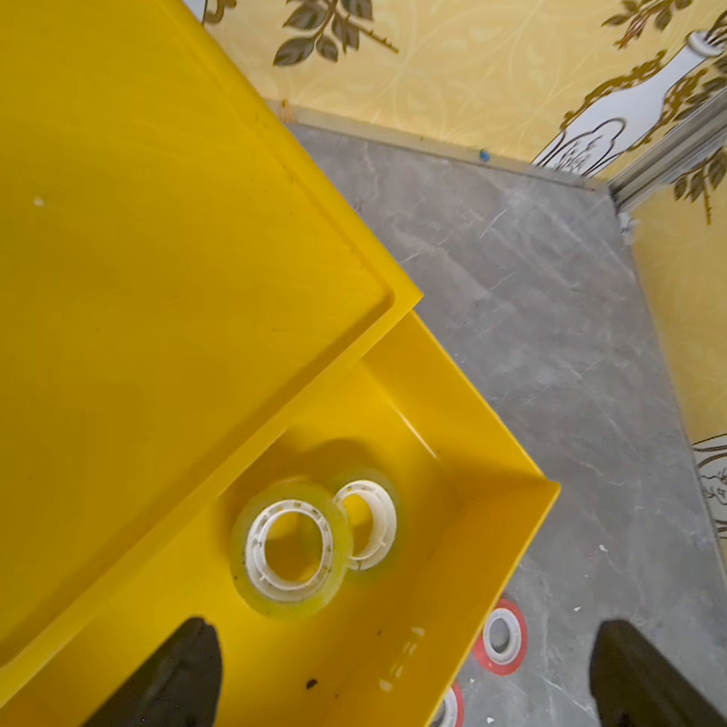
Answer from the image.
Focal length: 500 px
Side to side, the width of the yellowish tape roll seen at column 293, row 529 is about 0.048 m.
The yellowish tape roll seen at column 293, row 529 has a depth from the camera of 0.210 m.
